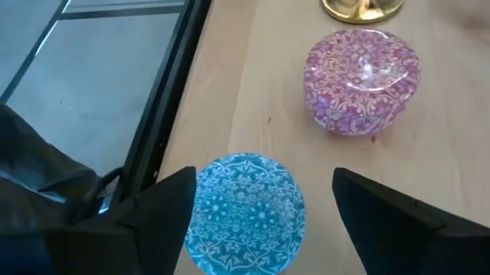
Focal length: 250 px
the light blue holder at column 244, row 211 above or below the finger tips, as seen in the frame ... Below.
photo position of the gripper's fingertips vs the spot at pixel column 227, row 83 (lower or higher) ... Lower.
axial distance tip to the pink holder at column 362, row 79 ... 4.2 cm.
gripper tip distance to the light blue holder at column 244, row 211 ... 1.9 cm.
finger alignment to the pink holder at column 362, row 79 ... 5.4 cm right, then 3.8 cm up.
